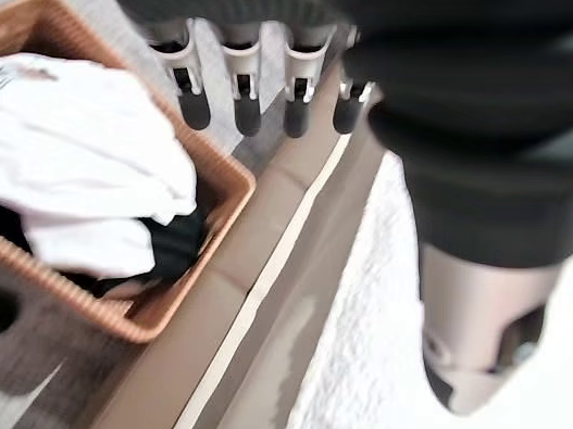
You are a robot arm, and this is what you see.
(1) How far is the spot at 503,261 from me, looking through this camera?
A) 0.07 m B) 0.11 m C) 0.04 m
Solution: A)
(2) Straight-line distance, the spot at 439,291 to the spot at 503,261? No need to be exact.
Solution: 0.02 m.
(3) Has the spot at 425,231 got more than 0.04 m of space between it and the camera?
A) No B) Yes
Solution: B)
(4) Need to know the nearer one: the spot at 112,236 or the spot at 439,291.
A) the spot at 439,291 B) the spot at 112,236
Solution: A)
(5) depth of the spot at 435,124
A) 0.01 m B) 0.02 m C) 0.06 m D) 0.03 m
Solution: C)
